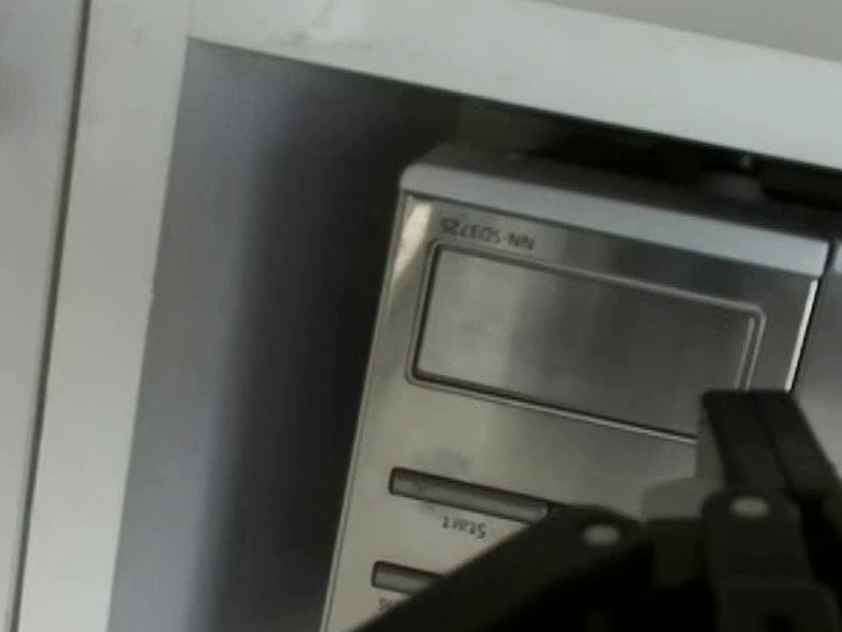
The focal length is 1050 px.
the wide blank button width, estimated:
2.8 centimeters
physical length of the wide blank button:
6.5 centimeters
